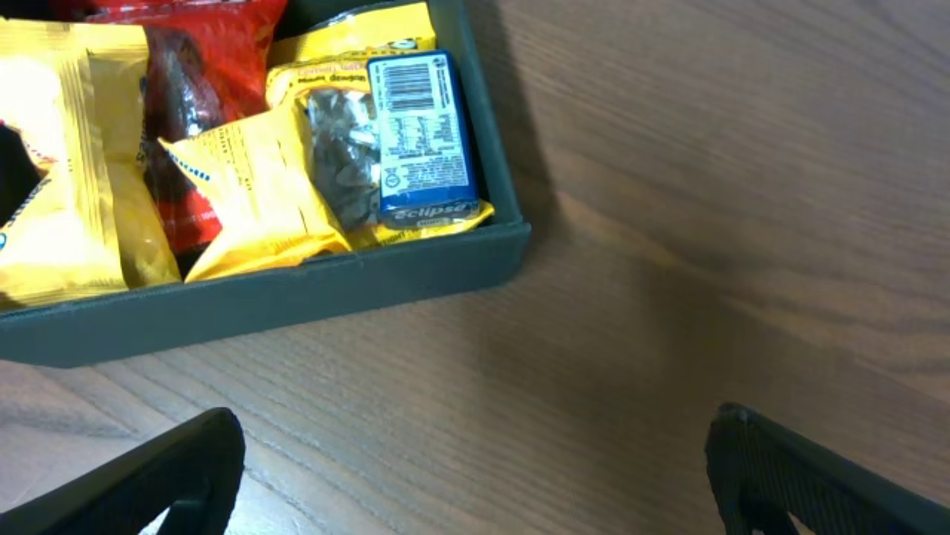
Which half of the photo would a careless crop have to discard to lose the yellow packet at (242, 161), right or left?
left
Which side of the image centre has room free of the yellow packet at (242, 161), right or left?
right
